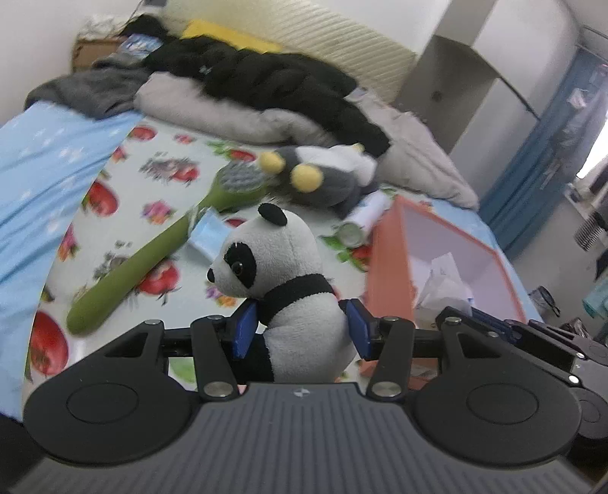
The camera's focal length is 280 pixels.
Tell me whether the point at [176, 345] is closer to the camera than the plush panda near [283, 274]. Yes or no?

yes

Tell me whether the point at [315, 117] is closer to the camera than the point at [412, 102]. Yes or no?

yes

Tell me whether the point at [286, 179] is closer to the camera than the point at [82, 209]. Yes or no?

no

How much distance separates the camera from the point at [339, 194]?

approx. 55.3 centimetres

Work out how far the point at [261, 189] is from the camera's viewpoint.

approx. 53.4 centimetres

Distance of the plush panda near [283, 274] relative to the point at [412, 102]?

approx. 237.8 centimetres

